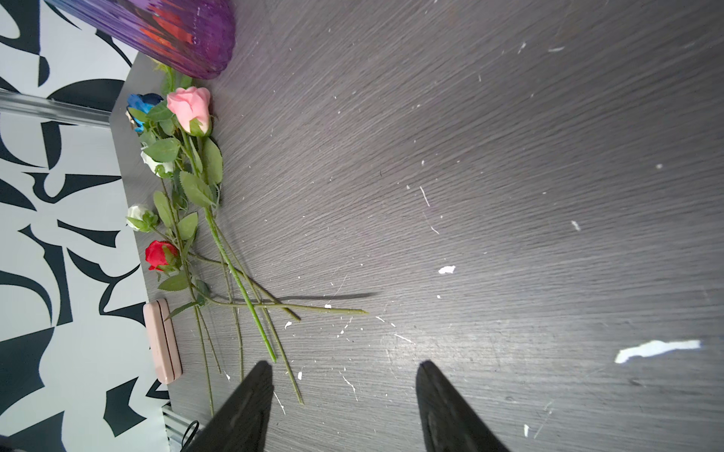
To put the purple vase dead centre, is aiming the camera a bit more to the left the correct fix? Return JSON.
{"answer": "yes"}
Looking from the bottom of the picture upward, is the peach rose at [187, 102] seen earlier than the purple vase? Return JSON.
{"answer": "yes"}
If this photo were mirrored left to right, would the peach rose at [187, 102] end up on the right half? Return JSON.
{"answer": "yes"}
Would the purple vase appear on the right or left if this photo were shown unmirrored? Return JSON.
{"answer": "left"}
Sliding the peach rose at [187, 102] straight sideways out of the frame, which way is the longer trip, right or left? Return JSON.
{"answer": "right"}
